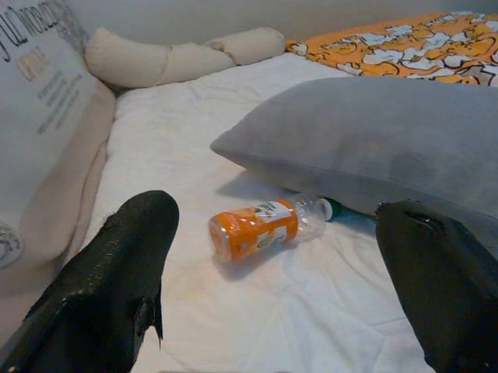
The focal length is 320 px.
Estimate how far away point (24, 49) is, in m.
0.62
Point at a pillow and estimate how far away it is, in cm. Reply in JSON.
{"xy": [363, 143], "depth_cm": 34.9}
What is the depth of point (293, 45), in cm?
122.9
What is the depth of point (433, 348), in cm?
7.3
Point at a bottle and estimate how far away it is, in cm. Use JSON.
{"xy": [241, 232], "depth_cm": 33.9}
